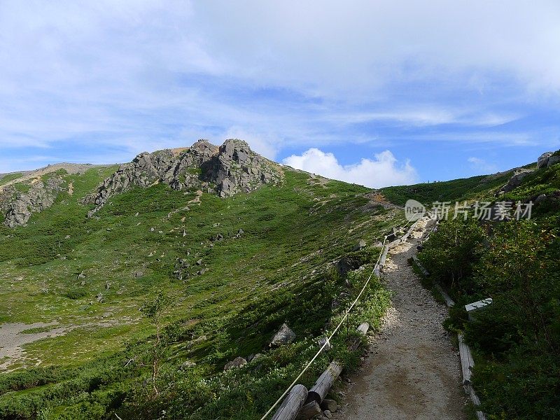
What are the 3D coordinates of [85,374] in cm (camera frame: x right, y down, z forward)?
(-1881, 1596, 3097)

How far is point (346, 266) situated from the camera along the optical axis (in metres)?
30.3

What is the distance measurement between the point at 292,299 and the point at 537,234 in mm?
22040

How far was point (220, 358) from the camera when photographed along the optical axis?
2505cm

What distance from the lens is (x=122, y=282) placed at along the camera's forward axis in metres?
71.8

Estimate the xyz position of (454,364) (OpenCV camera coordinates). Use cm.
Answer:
(647, 572, 1185)

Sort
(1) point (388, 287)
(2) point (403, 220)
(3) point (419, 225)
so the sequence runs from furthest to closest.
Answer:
(2) point (403, 220), (3) point (419, 225), (1) point (388, 287)

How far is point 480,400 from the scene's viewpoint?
29.2 ft

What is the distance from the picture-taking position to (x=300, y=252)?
61.9m

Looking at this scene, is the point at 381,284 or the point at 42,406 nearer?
the point at 381,284

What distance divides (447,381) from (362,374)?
2.78m

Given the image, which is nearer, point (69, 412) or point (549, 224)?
point (549, 224)

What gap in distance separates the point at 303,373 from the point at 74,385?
27542 millimetres

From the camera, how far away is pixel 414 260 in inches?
1048

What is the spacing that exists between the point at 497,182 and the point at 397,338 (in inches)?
2504

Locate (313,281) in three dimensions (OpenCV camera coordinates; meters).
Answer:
(3.41, 7.28, 32.78)

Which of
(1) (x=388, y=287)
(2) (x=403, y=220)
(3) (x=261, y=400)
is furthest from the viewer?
(2) (x=403, y=220)

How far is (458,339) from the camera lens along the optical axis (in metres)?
12.9

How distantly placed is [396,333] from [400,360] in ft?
8.46

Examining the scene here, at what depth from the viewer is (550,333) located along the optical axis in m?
8.80

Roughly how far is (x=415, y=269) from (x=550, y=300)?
51.1 feet

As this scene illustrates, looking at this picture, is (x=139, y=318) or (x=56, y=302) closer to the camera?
(x=139, y=318)

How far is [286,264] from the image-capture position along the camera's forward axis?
57562 mm
